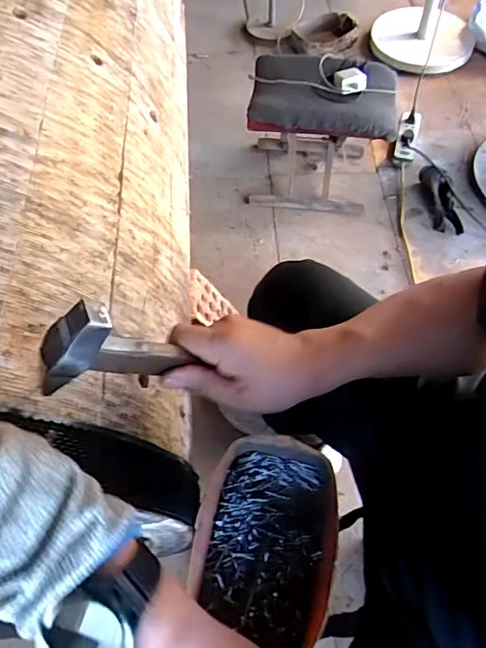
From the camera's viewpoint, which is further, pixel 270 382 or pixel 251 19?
pixel 251 19

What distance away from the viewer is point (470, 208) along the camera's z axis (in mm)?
1248

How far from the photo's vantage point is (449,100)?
1.453 meters

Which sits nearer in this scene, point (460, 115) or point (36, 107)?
point (36, 107)

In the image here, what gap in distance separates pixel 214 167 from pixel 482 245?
72.0 cm

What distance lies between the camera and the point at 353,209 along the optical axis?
4.139 ft

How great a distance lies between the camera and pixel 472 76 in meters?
1.508

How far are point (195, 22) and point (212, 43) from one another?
0.412 feet

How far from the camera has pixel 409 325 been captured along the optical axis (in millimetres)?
433

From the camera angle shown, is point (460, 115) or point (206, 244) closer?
point (206, 244)

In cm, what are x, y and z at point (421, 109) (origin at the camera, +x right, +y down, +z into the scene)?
(51.2, -61.5, 141.6)

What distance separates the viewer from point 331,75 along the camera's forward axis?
1.092 metres

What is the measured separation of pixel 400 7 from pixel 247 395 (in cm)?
173.9

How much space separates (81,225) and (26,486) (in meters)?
0.281

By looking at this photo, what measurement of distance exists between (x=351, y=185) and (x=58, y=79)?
3.070 feet

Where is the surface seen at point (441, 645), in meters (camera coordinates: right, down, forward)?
(0.169, 0.272, 0.419)

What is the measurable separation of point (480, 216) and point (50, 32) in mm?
1060

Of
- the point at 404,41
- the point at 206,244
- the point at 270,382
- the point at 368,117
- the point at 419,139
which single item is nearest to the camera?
the point at 270,382

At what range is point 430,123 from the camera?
4.593 ft

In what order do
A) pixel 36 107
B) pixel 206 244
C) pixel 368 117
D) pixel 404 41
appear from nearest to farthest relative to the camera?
pixel 36 107 < pixel 368 117 < pixel 206 244 < pixel 404 41

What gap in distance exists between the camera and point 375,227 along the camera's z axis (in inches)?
48.21

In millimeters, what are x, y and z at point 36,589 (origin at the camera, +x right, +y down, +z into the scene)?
(-100, 129, 240)

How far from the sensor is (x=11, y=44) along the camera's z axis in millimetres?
504
